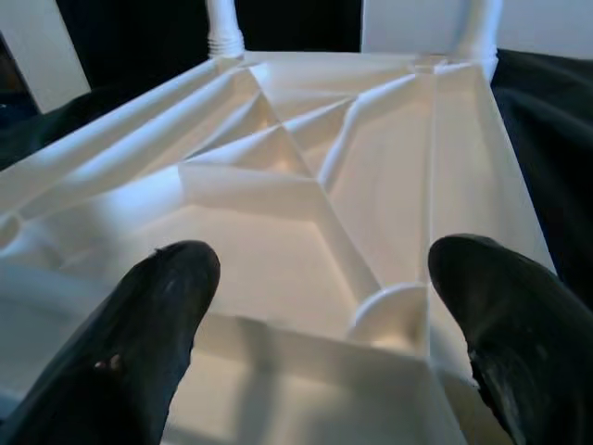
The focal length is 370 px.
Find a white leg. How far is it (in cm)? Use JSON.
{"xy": [225, 37], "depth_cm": 43.6}
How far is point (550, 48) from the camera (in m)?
0.428
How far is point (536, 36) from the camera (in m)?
0.429
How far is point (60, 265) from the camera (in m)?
0.207
